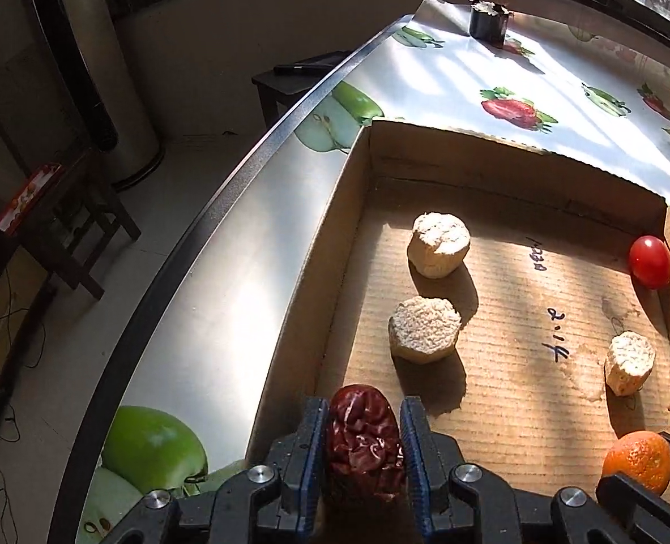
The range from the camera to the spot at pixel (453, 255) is 14.5 cm.
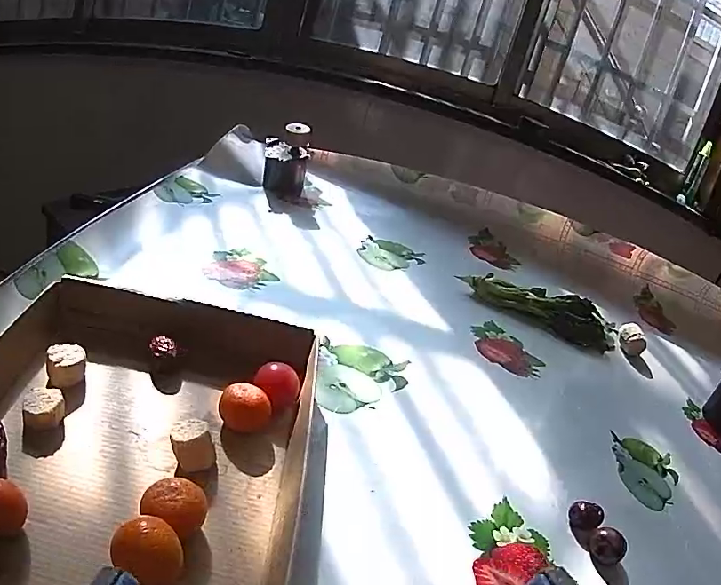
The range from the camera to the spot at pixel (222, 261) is 53.0 cm.
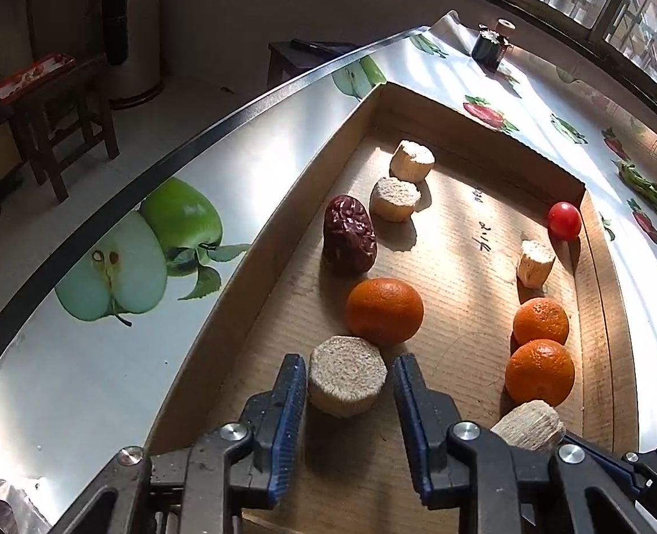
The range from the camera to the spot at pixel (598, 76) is 84.9 cm.
